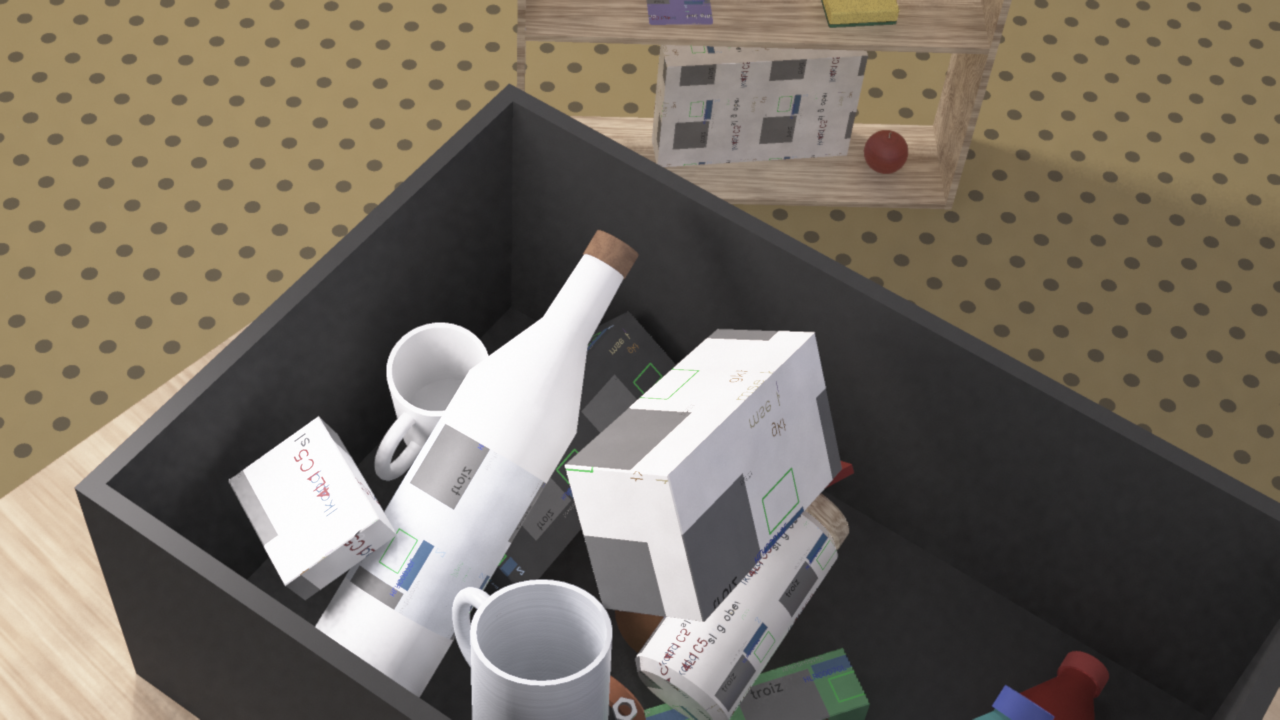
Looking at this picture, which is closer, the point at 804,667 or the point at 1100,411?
the point at 1100,411

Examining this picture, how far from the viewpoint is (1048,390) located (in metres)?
1.114

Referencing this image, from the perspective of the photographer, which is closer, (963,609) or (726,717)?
(726,717)

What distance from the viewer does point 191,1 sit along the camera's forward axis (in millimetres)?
2925

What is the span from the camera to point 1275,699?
1.246m

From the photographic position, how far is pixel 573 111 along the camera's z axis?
9.284 feet

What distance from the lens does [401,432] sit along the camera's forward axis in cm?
117.6

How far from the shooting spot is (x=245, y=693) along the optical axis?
1.098m

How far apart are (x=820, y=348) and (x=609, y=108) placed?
1.675 metres

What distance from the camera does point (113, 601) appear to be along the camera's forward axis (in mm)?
1131

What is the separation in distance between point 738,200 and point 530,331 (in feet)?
5.305

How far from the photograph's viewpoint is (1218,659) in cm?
118.4

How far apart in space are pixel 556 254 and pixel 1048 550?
0.396 meters

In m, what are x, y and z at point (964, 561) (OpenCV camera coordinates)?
(0.222, 0.138, 1.277)

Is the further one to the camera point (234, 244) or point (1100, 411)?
point (234, 244)

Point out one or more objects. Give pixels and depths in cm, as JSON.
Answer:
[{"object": "bottle", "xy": [475, 481], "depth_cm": 110.5}, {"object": "nut", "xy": [626, 703], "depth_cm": 110.3}]

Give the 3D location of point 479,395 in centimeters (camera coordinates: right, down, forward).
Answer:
(-9.6, 2.1, 111.8)

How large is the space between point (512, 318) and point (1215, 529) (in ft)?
1.779
